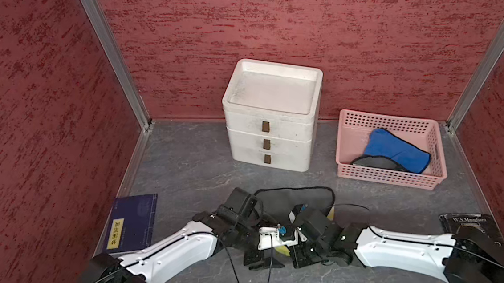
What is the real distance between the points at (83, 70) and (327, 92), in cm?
76.1
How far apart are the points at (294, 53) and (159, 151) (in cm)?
58.7
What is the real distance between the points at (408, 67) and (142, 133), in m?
1.01
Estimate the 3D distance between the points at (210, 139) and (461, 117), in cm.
94.7
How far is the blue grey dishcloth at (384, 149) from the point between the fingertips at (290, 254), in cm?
52.0
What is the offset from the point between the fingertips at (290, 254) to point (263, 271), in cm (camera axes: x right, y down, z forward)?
-7.3, 5.0, 1.3
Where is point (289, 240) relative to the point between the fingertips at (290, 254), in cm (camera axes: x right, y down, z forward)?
-0.4, -7.5, -14.3
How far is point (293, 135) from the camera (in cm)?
96.3
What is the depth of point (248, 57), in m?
1.04
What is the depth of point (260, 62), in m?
1.02
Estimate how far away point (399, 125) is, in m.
1.17
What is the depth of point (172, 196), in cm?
102.6
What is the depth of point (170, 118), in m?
1.26
